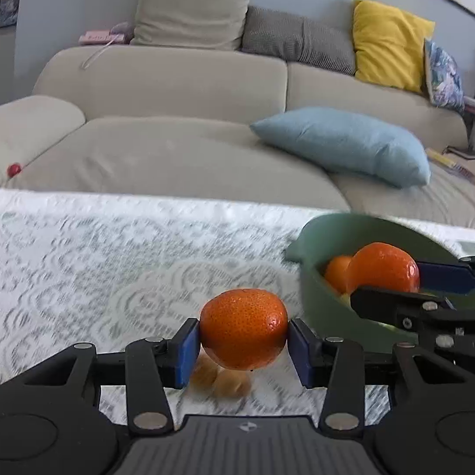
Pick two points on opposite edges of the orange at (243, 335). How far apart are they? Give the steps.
Actual size ≈ 3.7 cm
Endpoints: (243, 289), (243, 370)
Apparent size = 370 - 289 = 81 px
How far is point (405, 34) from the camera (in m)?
1.10
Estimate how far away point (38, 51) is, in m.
1.03
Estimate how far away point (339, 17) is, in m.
1.15
